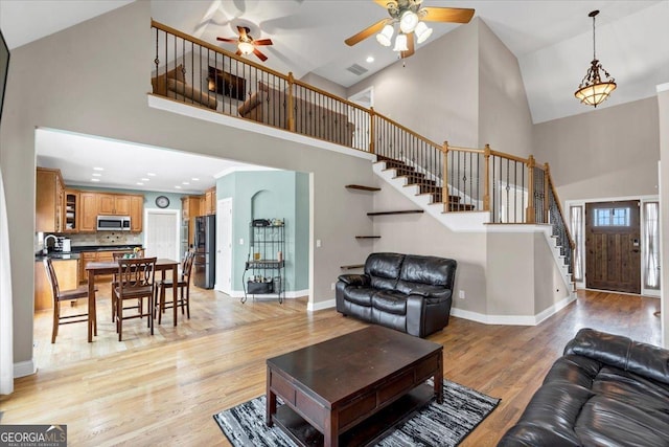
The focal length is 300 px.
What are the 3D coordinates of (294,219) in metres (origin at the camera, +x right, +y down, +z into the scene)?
(-0.84, -0.09, 6.18)

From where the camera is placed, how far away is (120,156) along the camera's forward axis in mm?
5277

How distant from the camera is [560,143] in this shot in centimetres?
750

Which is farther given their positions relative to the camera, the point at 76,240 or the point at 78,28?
the point at 76,240

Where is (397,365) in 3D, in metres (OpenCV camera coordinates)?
(0.44, 1.00, 2.09)

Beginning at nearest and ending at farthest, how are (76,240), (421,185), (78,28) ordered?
1. (78,28)
2. (421,185)
3. (76,240)

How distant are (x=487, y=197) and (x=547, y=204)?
1.21 metres

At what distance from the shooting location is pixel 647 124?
249 inches

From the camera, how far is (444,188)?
4.87m

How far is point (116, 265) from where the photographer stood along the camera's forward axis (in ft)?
13.5

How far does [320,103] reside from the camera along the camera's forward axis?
23.3ft

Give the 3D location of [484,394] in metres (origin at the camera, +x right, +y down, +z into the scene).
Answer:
(1.29, 1.47, 2.57)

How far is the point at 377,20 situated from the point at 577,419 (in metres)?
6.56

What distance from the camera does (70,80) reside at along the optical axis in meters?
2.99

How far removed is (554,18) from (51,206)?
10119 millimetres

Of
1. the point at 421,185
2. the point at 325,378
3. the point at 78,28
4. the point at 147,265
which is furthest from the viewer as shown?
the point at 421,185

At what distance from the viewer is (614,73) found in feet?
20.9

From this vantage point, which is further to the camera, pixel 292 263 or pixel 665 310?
pixel 292 263

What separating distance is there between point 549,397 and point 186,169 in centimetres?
664

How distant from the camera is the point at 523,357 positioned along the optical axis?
10.9ft

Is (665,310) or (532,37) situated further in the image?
(532,37)

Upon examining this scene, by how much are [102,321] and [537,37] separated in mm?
9628

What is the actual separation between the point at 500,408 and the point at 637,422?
43.7 inches
